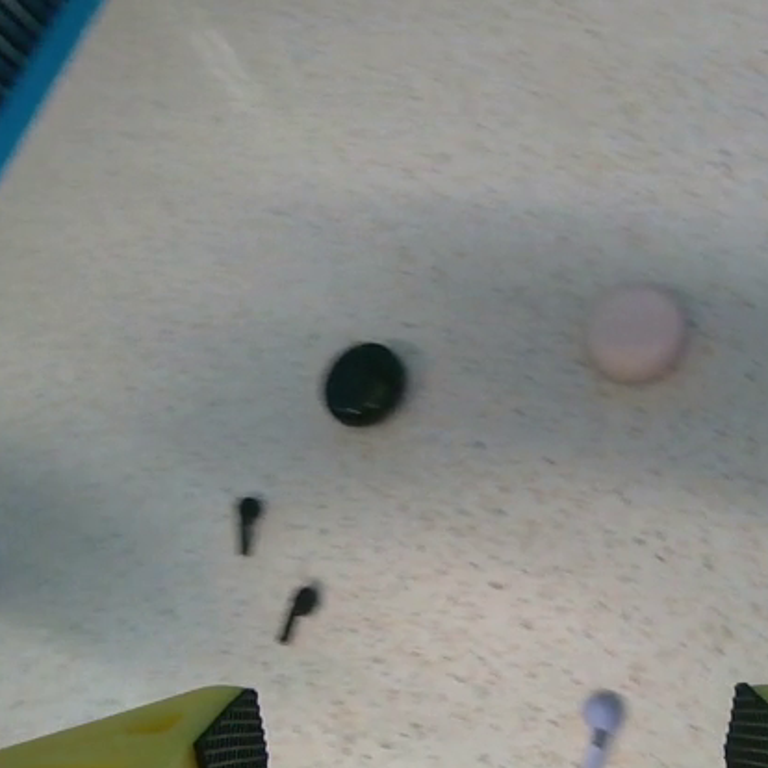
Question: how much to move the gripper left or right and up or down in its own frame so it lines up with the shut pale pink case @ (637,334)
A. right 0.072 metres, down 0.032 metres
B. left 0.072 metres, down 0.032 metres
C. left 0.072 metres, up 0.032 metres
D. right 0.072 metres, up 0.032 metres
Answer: A

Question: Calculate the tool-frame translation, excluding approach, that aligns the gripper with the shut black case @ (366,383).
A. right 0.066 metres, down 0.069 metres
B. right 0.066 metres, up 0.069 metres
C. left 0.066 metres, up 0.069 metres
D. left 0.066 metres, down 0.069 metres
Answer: D

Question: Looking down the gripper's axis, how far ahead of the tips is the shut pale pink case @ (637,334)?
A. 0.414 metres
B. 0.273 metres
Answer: B

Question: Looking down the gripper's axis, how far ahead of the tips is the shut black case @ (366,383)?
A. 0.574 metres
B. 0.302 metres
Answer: B

